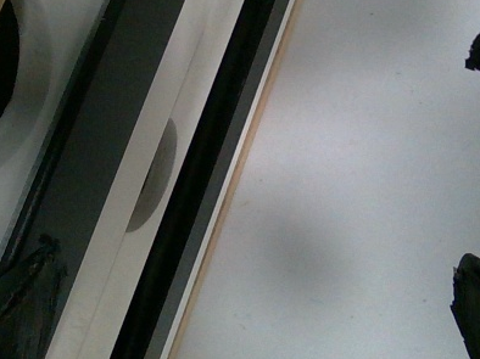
I want to know the distance between the gripper fingertips and the handle at pixel (210, 153). Report lengths in centimetres. Return JSON.
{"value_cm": 3.0}
